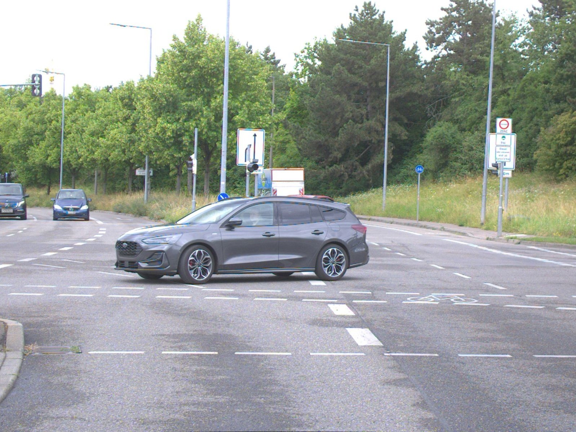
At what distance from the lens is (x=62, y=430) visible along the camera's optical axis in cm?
786

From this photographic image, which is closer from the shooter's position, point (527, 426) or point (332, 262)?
point (527, 426)

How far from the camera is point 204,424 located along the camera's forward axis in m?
8.06

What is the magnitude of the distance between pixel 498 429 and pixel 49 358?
4735mm

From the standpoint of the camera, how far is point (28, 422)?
8028 millimetres

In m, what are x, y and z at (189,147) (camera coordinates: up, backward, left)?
(3.47, -62.51, 5.00)

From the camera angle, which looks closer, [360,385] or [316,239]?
[360,385]

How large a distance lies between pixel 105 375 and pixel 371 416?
2.62 metres

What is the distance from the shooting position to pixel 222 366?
10.8 metres

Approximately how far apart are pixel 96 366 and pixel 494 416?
3777mm

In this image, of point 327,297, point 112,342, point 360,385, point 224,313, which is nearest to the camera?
point 360,385

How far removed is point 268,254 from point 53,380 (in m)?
11.1

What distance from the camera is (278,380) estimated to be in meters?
10.0

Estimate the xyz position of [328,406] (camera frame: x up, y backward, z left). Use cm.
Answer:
(-135, -881, -29)

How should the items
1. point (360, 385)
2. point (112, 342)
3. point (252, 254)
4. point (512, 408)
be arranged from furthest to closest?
point (252, 254)
point (112, 342)
point (360, 385)
point (512, 408)

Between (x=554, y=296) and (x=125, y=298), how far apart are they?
6589mm

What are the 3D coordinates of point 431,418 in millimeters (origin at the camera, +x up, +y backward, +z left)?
(-1358, -8341, -972)

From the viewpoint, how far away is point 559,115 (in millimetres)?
78293

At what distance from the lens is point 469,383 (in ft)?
32.5

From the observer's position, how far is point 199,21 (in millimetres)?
63967

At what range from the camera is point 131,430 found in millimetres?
7820

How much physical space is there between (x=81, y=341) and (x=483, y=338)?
4.15 metres

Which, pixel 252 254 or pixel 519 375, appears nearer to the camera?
pixel 519 375
